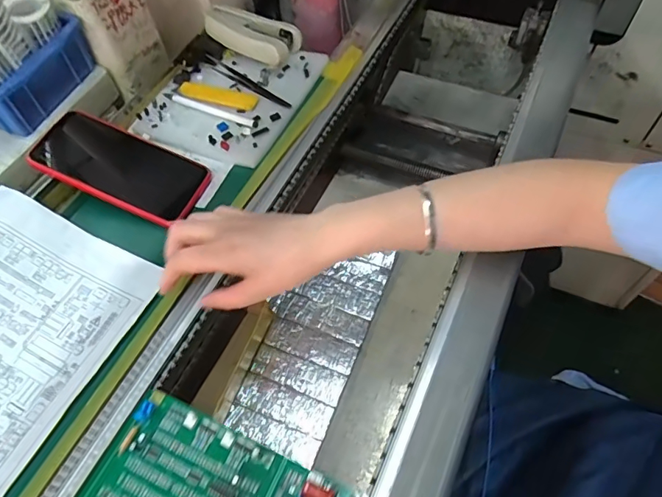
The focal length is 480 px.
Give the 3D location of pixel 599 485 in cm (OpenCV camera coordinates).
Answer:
(19.9, 17.6, 35.9)

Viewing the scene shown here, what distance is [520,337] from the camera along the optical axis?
85.7 centimetres

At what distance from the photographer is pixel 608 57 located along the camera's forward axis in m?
0.678

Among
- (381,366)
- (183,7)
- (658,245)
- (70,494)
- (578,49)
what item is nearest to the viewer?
(658,245)

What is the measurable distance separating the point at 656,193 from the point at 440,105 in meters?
0.432

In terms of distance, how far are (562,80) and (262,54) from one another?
0.466 meters

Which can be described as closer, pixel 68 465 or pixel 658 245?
pixel 658 245

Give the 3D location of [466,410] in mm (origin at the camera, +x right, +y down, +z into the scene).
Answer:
(99, 118, 351)

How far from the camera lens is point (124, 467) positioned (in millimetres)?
349

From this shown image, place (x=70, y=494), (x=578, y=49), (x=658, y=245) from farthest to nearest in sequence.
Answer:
(x=578, y=49)
(x=70, y=494)
(x=658, y=245)

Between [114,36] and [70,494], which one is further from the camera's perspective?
[114,36]

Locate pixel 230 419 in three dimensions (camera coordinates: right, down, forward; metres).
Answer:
(-0.097, 0.164, 0.460)

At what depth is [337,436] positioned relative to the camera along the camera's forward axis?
45.2cm

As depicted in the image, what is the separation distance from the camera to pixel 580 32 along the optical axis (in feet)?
2.136

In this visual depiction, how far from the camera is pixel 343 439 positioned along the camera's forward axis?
0.451 meters

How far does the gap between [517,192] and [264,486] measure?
0.927 feet

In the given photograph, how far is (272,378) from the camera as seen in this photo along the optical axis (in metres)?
0.480

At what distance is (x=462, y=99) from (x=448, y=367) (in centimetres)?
45.5

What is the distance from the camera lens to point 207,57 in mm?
560

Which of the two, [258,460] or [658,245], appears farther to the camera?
[258,460]

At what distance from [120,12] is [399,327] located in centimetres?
45.2

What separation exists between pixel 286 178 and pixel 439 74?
439 mm

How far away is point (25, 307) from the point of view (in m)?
0.405
